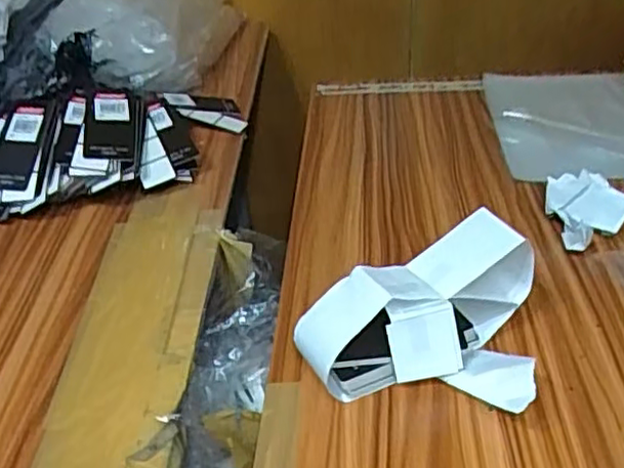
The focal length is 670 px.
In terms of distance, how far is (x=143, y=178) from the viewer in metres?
0.703

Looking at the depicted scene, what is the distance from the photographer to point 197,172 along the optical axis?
72.3 cm

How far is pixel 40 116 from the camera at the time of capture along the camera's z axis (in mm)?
711

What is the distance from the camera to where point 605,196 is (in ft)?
1.930

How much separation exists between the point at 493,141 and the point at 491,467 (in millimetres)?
449

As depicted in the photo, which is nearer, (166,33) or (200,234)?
(200,234)

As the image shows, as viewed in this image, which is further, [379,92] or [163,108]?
[379,92]

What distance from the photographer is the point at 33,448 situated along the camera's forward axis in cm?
45.5

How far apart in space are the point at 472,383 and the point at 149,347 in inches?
9.79

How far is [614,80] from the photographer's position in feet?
2.747

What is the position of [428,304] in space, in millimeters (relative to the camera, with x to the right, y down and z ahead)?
(77, 48, 449)

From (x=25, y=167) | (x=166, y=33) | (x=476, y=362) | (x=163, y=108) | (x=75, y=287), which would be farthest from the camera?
(x=166, y=33)

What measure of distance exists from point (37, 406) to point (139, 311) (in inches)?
4.48

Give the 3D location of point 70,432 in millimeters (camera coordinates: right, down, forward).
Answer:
(-170, 140, 460)

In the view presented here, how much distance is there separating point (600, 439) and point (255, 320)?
0.322 meters

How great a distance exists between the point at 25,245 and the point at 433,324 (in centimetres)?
43.2

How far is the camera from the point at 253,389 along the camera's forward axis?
0.605 m

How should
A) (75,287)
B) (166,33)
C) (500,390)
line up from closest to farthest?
(500,390), (75,287), (166,33)

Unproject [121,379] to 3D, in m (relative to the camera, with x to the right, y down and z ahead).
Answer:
(-0.144, 0.110, 0.496)

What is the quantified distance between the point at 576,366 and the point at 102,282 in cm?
39.7

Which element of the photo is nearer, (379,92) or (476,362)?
(476,362)

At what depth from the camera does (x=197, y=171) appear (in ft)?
2.373

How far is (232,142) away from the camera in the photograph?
2.626ft
